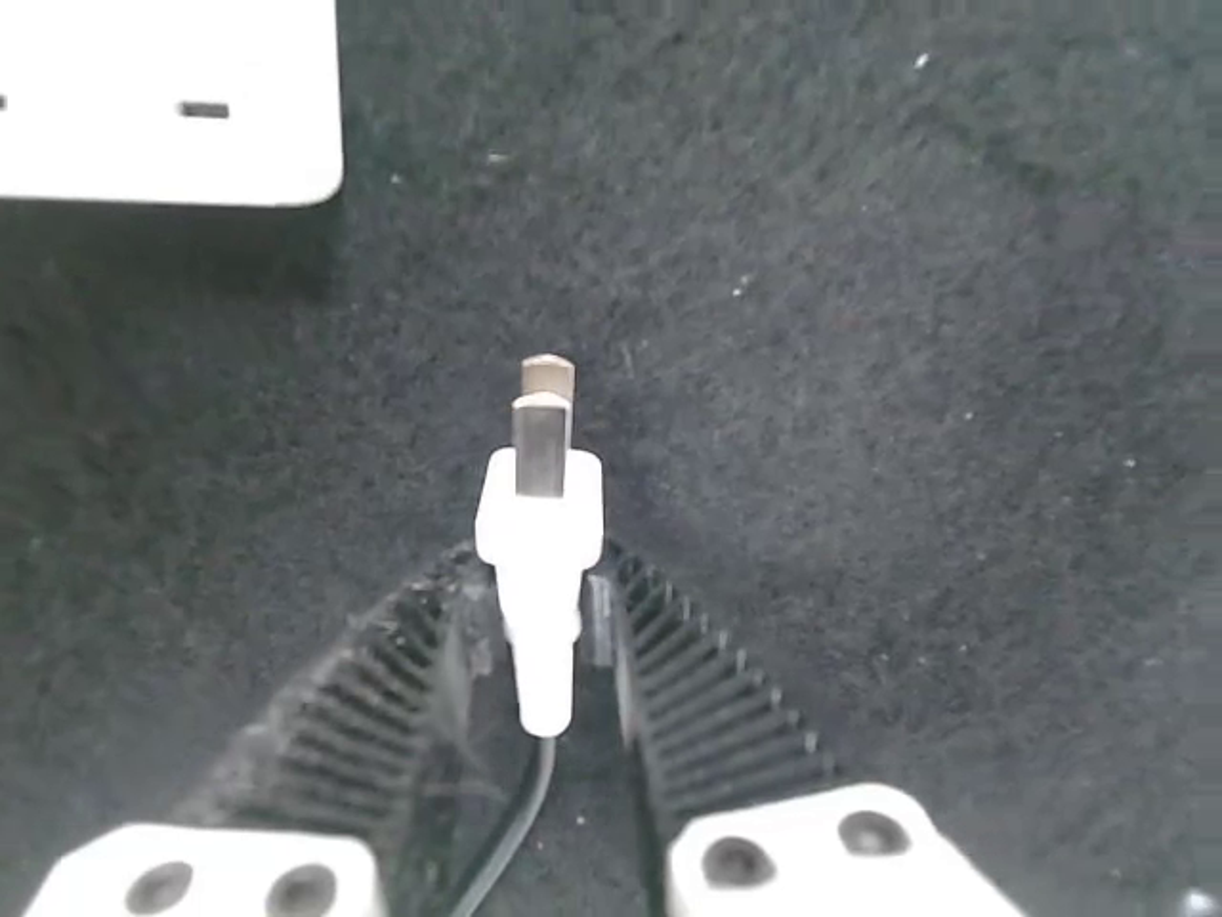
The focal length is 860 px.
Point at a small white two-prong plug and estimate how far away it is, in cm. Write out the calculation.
Location: (539, 512)
Opposite edges: (539, 356), (539, 736)
Span in the image = 736 − 356 = 380 px
Real span ≈ 5.2 cm
Distance from the camera = focal length × real span / span in the image = 860 × 5.2 / 380 = 11.8 cm
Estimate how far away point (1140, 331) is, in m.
0.122
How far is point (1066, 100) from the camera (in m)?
0.113
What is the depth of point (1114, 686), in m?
0.137
